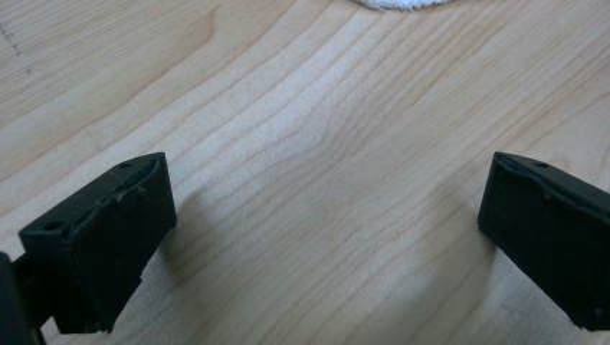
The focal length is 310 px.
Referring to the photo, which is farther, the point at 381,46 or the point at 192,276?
the point at 381,46

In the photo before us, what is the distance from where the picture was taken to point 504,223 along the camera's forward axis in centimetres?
7.7

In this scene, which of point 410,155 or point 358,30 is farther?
point 358,30

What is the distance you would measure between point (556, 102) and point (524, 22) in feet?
0.129

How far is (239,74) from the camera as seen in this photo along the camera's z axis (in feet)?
0.382

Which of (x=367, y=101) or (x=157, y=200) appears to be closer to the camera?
(x=157, y=200)

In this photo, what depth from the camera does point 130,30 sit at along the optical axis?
125 millimetres

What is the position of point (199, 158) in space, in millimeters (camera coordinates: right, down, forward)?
(-35, -5, 103)

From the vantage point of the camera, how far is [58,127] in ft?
0.355

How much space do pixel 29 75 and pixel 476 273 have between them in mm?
169

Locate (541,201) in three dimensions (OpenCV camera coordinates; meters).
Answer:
(0.050, 0.006, 0.066)

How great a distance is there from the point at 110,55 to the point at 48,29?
3.1 cm

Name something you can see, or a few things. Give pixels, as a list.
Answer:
- cloth (402, 3)

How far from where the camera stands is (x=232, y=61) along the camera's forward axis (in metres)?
0.119

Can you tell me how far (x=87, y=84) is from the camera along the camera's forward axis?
115 mm

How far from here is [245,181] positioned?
10.0 centimetres

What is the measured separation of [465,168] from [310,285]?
0.062 m

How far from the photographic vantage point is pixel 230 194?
0.099m
